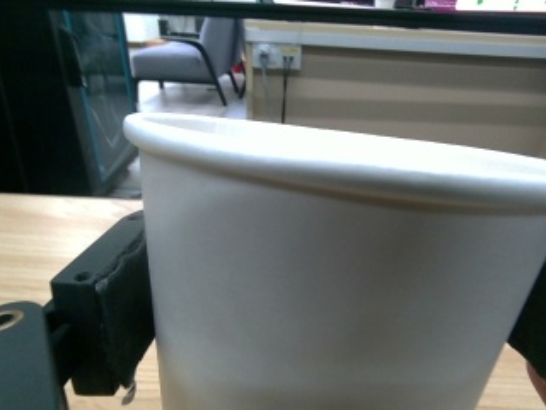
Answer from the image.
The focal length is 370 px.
The spot at pixel column 202, row 89 is how far from the white paper cup seen at column 348, row 274 in cm? Answer in JSON.
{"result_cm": 394.4}

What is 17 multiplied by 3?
It is 51.

Which sits further from the lens, the spot at pixel column 350, row 81 or the white paper cup seen at column 348, row 274? Answer in JSON.
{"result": "spot at pixel column 350, row 81"}

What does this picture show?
A plain white cup is held between dark gripper jaws above a light wooden surface, with a chair and a wall outlet in the background.

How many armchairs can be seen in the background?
There is one armchair in the background.

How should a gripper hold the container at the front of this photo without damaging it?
Squeeze it gently and evenly from both sides, since its thin wall could buckle.

